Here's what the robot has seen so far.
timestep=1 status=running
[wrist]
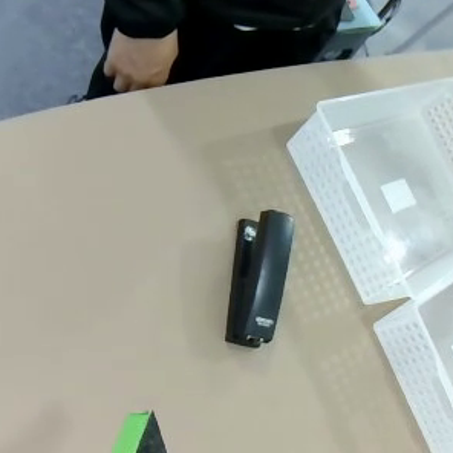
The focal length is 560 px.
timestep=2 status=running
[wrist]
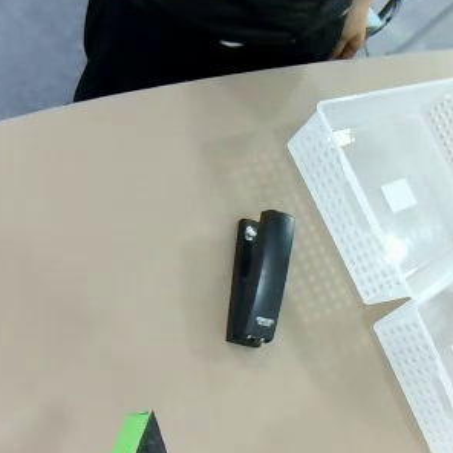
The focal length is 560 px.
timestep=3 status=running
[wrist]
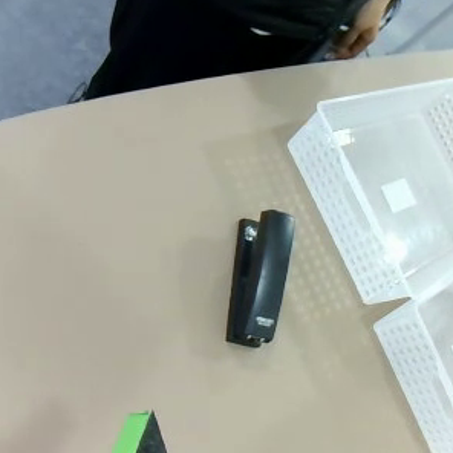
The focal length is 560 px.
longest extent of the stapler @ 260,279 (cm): 11.7
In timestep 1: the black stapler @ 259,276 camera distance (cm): 46.1
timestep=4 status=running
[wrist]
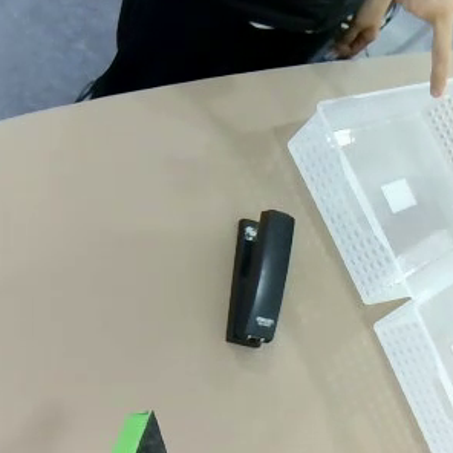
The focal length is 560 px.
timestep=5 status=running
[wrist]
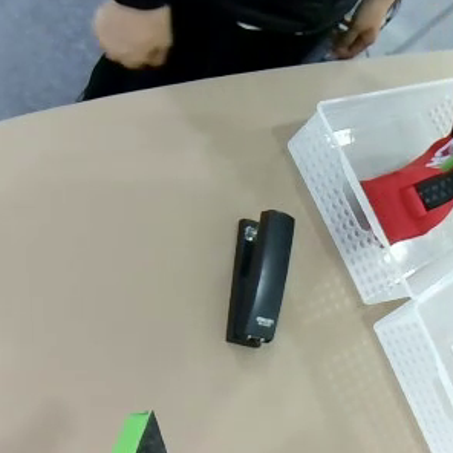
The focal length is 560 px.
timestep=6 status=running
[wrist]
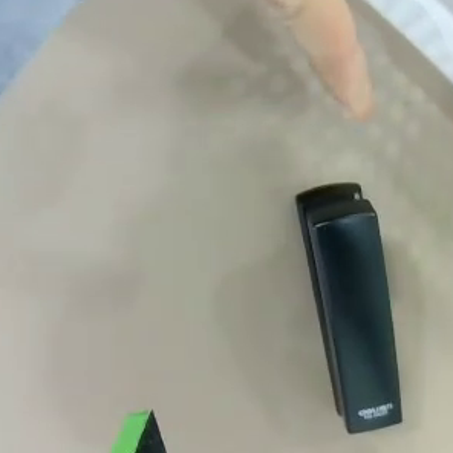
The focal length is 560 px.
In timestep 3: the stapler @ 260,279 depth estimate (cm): 46.1
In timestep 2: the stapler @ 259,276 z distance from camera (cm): 46.2
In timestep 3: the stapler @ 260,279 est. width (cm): 4.7
